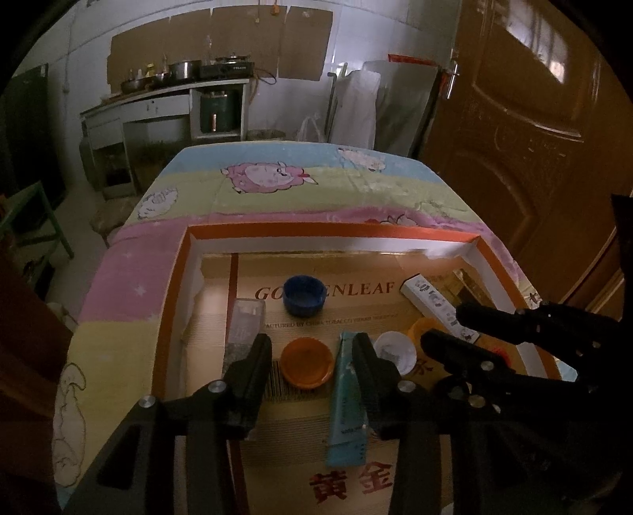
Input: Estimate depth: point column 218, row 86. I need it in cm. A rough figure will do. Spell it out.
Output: One hundred four centimetres
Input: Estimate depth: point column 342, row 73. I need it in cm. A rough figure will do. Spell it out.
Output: One hundred thirty-nine centimetres
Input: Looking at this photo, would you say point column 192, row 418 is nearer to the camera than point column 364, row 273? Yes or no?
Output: Yes
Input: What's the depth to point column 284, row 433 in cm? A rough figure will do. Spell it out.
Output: Eleven centimetres
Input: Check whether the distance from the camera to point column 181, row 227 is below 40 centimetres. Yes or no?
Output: Yes
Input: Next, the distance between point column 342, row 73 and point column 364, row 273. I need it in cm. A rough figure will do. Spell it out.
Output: One hundred ninety-eight centimetres
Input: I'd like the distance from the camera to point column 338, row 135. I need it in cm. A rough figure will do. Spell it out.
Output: One hundred twenty-one centimetres
